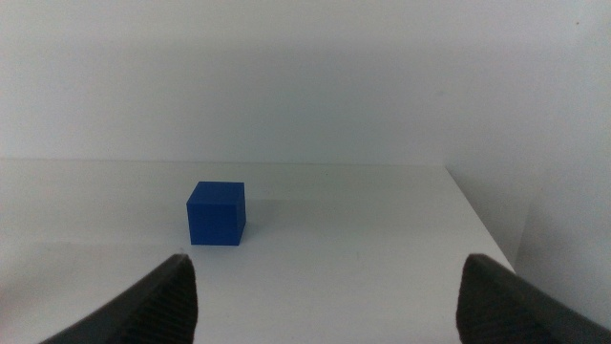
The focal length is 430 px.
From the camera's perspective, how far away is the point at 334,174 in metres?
0.63

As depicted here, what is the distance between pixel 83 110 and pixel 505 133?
61.5 centimetres

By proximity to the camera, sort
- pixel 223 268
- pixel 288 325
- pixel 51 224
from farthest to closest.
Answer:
1. pixel 51 224
2. pixel 223 268
3. pixel 288 325

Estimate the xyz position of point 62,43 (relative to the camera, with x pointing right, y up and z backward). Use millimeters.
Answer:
(-321, 177, -587)

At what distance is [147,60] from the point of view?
596 millimetres

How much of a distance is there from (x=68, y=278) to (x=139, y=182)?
0.686ft

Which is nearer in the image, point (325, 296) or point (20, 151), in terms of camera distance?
point (325, 296)

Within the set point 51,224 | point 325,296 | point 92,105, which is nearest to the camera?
point 325,296

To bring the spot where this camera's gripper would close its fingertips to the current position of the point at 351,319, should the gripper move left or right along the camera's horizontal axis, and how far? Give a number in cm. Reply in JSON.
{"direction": "right", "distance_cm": 3.7}

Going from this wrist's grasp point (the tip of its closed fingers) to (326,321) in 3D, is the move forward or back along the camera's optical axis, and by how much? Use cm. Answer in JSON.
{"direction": "forward", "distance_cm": 24.2}

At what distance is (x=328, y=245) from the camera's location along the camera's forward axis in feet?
1.52

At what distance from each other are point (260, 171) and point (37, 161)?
33.9 cm

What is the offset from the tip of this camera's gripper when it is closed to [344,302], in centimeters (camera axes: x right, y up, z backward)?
(3.2, -8.1, -26.3)

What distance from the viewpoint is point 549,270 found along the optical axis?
0.62 metres

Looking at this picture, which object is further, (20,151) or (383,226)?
(20,151)

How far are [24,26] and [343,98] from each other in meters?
0.44

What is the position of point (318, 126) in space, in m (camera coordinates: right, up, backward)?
(0.028, 0.070, -0.634)

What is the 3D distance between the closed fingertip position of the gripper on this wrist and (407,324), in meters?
0.27

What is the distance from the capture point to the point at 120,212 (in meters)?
0.52

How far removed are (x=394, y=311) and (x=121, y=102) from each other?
473 millimetres

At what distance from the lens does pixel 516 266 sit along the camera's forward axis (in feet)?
2.35

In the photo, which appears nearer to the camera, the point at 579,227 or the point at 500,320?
the point at 500,320

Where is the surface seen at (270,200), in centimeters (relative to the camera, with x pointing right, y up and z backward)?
(-3.7, -3.3, -55.4)

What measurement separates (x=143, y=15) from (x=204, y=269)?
35.6 cm

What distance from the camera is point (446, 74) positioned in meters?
0.60

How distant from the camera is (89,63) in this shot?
59.9 centimetres

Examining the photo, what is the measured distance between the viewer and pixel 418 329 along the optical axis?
0.35 m
